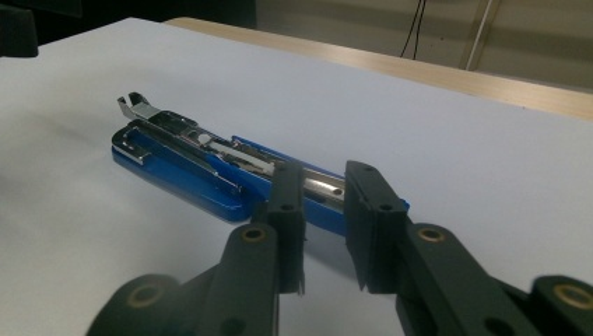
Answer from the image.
1. What's the range from the camera to the spot at column 578, row 97?
The spot at column 578, row 97 has a depth from the camera of 308 mm.
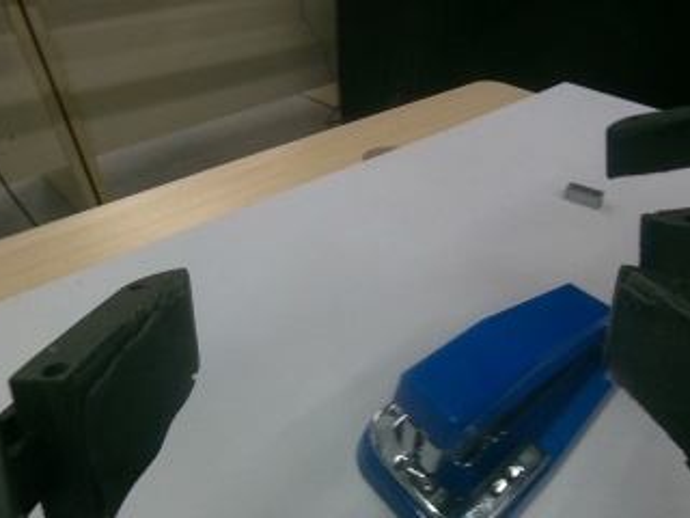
2. What's the range from the camera to the spot at column 376, row 430?
The spot at column 376, row 430 has a depth from the camera of 171 mm.
